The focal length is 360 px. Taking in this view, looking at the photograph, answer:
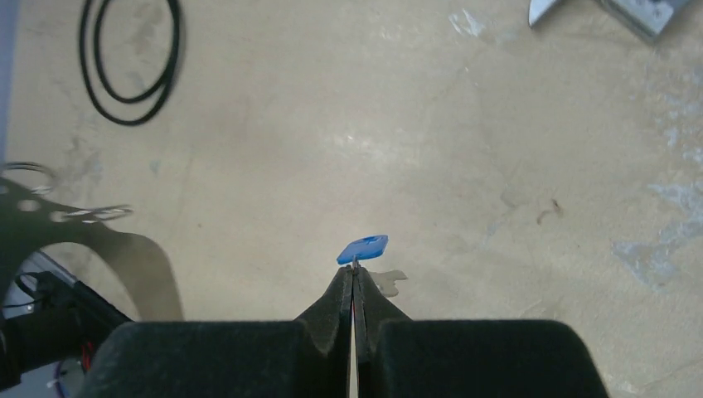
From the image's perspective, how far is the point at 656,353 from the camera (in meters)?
0.19

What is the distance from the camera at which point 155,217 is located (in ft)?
1.24

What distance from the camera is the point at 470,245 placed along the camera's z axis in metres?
0.24

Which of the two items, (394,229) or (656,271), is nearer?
(656,271)

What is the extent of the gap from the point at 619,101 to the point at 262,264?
11.04 inches

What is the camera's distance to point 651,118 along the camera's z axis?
190mm

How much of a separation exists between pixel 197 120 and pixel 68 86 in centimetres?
24.1

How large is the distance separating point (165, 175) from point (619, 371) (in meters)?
0.41

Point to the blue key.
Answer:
(362, 247)

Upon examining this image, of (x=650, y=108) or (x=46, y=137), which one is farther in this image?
(x=46, y=137)

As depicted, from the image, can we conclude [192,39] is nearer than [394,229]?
No

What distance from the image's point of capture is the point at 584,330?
0.683 ft

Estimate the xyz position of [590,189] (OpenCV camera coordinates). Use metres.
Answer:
(0.133, -0.008, 0.204)

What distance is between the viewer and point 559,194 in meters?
0.21

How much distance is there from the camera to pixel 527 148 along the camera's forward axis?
0.22 meters

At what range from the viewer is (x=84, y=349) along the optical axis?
1.400 ft

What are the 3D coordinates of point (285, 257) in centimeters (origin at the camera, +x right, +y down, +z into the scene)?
(-6.1, 4.5, 30.4)

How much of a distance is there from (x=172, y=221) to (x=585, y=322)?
363mm
